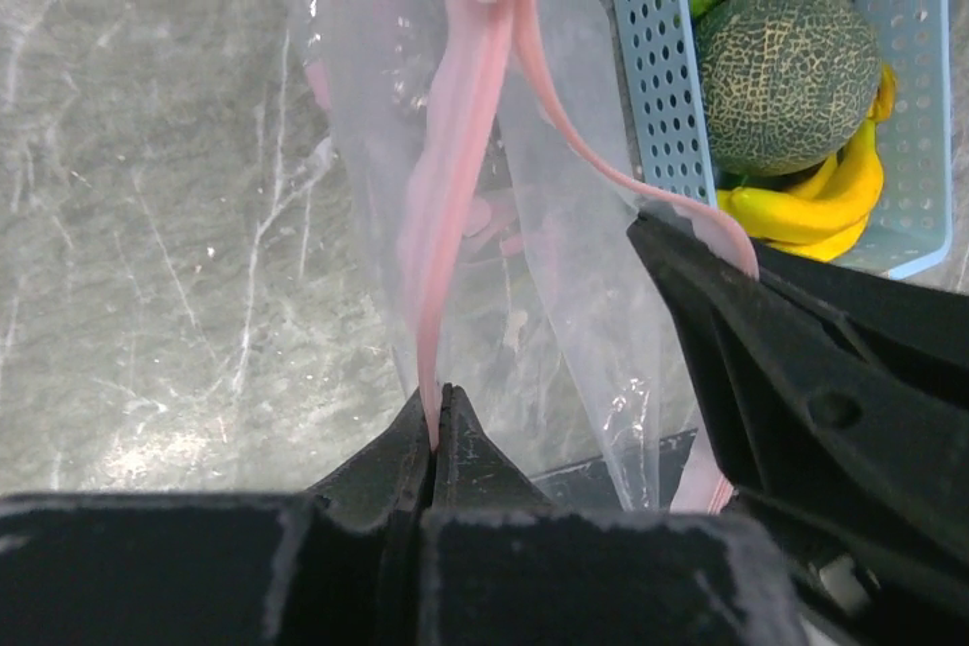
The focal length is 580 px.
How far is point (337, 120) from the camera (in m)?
0.37
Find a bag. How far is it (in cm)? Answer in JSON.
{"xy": [526, 189], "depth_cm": 41.1}
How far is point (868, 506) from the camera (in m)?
0.11
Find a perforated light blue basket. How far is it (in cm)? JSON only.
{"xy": [907, 238], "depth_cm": 45.4}
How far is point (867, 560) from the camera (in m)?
0.11
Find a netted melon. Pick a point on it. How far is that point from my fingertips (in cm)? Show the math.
Where the fingertips would meet: pixel (444, 395), depth ≈ 14.9 cm
Netted melon: pixel (785, 50), depth ≈ 32.5 cm
Ahead = object depth − fingertip depth = 32.5 − 14.9 = 17.6 cm
Right of the fingertips ≈ 18.5 cm
Down from the fingertips ≈ -17.3 cm
Total distance = √(ahead² + right² + down²) = √(17.6² + 18.5² + (-17.3)²) = 30.8 cm
